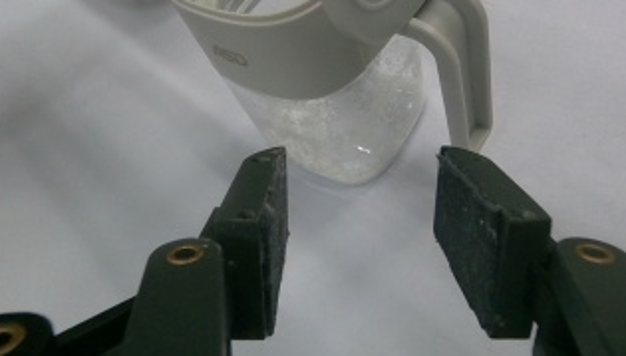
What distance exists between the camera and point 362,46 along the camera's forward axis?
5.48 inches

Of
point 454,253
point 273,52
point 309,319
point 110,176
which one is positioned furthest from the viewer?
point 110,176

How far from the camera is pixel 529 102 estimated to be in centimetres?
19.9

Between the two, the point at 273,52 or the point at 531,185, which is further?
the point at 531,185

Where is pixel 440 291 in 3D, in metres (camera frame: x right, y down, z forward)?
(0.050, 0.045, 0.170)

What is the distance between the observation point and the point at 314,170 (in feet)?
0.677

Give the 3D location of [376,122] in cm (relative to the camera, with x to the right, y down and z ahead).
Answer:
(2.7, -2.4, 18.4)

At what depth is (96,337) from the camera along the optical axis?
6.4 centimetres

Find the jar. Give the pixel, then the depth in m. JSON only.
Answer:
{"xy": [324, 52], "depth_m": 0.133}

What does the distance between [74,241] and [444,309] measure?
197mm

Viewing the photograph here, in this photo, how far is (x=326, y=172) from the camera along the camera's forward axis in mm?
202

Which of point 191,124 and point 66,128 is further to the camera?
point 66,128

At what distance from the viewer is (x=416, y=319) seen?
168mm

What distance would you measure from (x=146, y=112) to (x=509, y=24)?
22.3 cm

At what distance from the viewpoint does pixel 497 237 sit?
74 millimetres

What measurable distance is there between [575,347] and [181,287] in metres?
0.058

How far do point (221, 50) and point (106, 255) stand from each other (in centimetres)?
14.0

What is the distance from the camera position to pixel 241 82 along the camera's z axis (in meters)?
0.160
